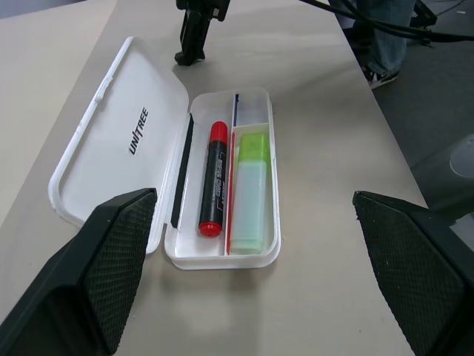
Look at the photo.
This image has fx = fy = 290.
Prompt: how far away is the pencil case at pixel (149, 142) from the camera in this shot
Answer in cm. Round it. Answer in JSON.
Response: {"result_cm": 21}

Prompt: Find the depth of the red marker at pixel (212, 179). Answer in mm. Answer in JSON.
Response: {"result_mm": 225}

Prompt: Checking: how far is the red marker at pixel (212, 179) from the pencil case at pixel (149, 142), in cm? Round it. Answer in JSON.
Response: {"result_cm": 5}

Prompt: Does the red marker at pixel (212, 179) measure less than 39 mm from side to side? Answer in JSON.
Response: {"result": true}

